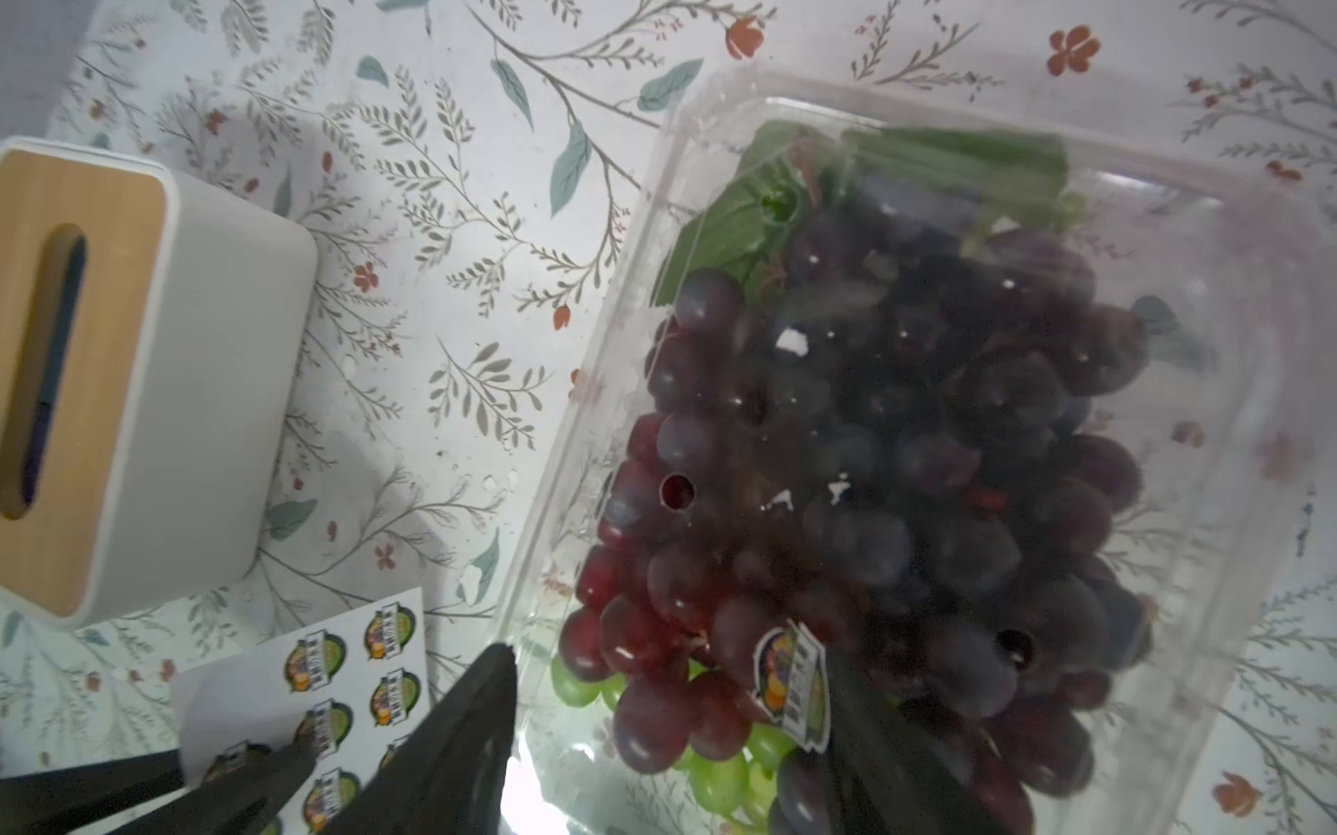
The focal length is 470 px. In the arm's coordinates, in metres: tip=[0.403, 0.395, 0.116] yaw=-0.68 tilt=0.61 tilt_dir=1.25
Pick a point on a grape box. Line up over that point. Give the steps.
Grape box: at (941, 434)
Where the gripper would land: (690, 630)
Gap right in the picture ≈ 0.057 m
Gap up in the picture ≈ 0.046 m
Picture right, in the arm's axes = (cos(yaw), sin(yaw)) = (cos(-0.68), sin(-0.68)) = (0.778, -0.629)
Picture up, in the arm's axes = (-sin(yaw), cos(yaw)) = (0.629, 0.778)
Move = gap right × picture right + gap up × picture up = 0.057 × (0.778, -0.629) + 0.046 × (0.629, 0.778) = (0.073, 0.000) m
New position = tip + move = (0.403, 0.395) + (0.073, 0.000) = (0.476, 0.395) m
Distance to move = √(0.073² + 0.000²) = 0.073 m
Lined up before moving (within 0.02 m)? 0.073 ≥ 0.02, so no
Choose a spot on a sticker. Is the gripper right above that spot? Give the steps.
Sticker: at (791, 682)
Where the gripper would land: (690, 630)
Gap right in the picture ≈ 0.025 m
Gap up in the picture ≈ -0.007 m
Picture right, in the arm's axes = (cos(yaw), sin(yaw)) = (cos(-0.68), sin(-0.68)) = (0.778, -0.629)
Picture up, in the arm's axes = (-sin(yaw), cos(yaw)) = (0.629, 0.778)
Move = gap right × picture right + gap up × picture up = 0.025 × (0.778, -0.629) + (-0.007) × (0.629, 0.778) = (0.015, -0.021) m
New position = tip + move = (0.403, 0.395) + (0.015, -0.021) = (0.418, 0.374) m
Distance to move = √(0.015² + (-0.021)²) = 0.026 m
Lined up (within 0.02 m)? 0.026 ≥ 0.02, so no
